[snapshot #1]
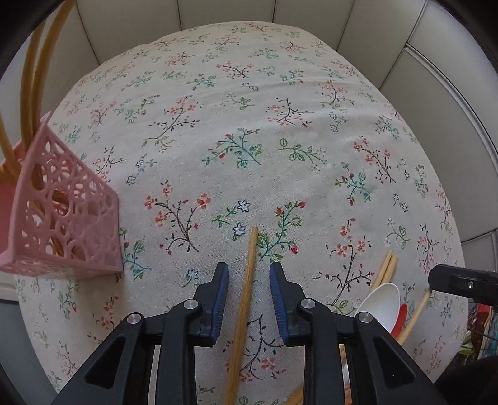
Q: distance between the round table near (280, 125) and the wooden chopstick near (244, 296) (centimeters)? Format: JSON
{"result_cm": 15.5}
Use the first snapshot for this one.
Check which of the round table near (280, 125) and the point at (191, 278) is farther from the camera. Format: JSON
{"result": "round table near (280, 125)"}
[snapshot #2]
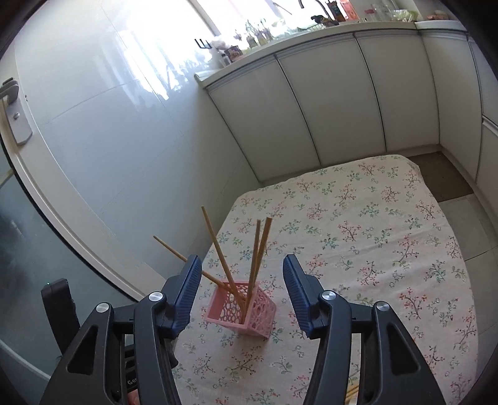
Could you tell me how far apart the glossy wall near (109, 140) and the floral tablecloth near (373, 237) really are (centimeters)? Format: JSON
{"result_cm": 70.7}
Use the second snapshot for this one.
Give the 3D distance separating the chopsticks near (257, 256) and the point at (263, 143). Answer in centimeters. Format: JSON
{"result_cm": 87.9}
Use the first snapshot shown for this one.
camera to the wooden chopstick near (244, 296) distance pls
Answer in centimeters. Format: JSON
{"result_cm": 12.3}
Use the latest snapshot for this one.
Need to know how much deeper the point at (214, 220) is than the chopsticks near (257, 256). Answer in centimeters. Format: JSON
{"result_cm": 53.3}
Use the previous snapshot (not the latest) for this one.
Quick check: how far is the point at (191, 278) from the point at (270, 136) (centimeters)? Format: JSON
{"result_cm": 13.6}
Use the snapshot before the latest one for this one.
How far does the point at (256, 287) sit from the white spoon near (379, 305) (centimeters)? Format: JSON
{"result_cm": 10.1}
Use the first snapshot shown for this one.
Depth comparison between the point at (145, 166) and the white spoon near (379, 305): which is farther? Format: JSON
{"result": "point at (145, 166)"}
